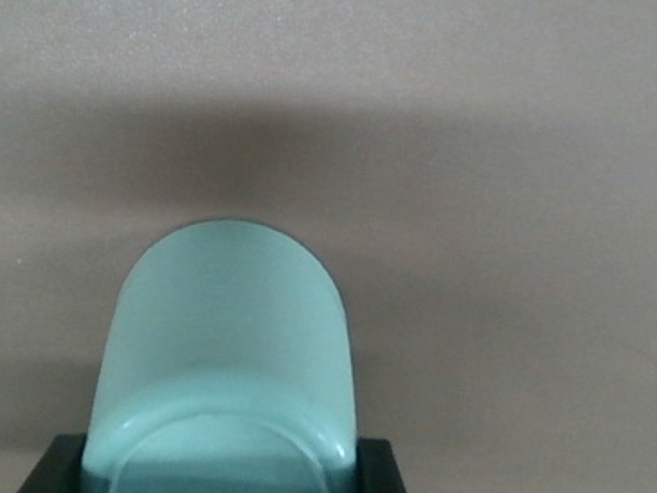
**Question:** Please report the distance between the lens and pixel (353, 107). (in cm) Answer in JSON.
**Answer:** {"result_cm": 19.8}

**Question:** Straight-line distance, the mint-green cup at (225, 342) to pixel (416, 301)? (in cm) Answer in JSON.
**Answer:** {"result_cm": 8.8}

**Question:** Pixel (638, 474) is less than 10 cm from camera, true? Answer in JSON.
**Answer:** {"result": false}

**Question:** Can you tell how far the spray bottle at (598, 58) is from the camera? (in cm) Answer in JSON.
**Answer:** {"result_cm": null}

